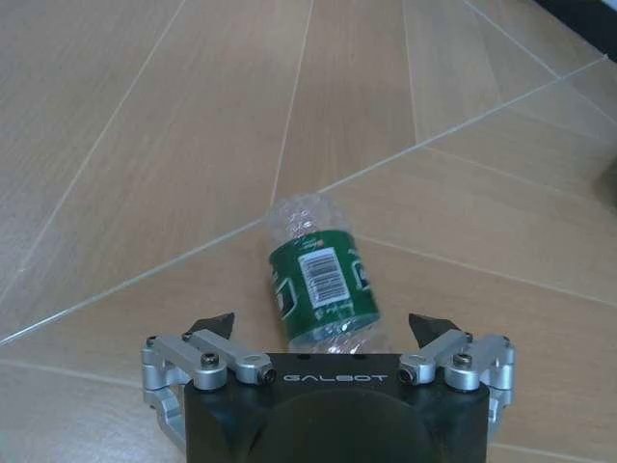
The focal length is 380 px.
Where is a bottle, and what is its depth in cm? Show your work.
Pixel: (322, 288)
Opposite edges: (275, 291), (362, 268)
Size in the image = √((362 − 275)² + (291 − 268)²) = 90 px
True size ≈ 5.6 cm
Distance from the camera = focal length × true size ÷ size in the image = 380 × 5.6 ÷ 90 = 23.6 cm
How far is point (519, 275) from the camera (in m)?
0.350
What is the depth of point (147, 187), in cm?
28.4
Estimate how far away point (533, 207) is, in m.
0.411
